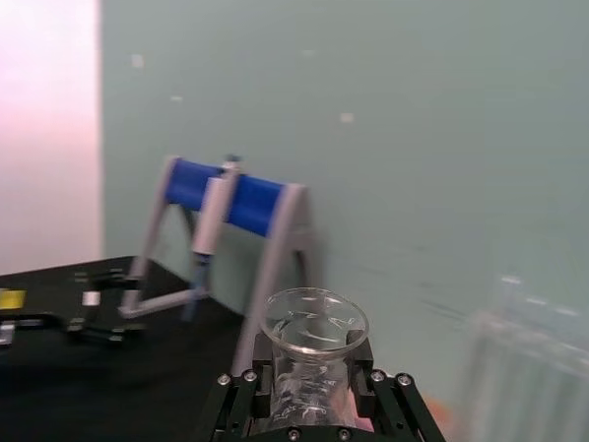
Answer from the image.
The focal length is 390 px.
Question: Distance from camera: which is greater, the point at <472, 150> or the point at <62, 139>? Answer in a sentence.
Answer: Seen from the camera, of the point at <472, 150> and the point at <62, 139> the further one is the point at <62, 139>.

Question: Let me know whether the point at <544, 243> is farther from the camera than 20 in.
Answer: No

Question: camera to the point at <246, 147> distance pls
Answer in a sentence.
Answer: The distance between the camera and the point at <246, 147> comes out to 25.4 in.

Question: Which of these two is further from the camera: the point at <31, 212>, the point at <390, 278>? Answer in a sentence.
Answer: Between the point at <31, 212> and the point at <390, 278>, the object deeper in the scene is the point at <31, 212>.

